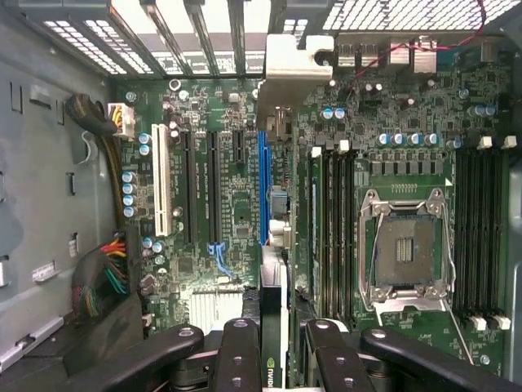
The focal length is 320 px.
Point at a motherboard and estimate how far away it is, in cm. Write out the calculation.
Position in the image: (397, 155)
Opposite edges: (141, 236), (505, 212)
Size in pixels = √((505 − 141)² + (236 − 212)²) = 365 px
True size ≈ 30.4 cm
Distance from the camera = focal length × true size / size in pixels = 320 × 30.4 / 365 = 26.7 cm
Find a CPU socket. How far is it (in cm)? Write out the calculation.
Position in the image: (406, 267)
Opposite edges: (403, 200), (408, 306)
Size in pixels = √((408 − 403)² + (306 − 200)²) = 106 px
True size ≈ 8.6 cm
Distance from the camera = focal length × true size / size in pixels = 320 × 8.6 / 106 = 26.0 cm
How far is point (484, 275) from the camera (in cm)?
26.9
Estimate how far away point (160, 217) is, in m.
0.25
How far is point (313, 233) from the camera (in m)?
0.26
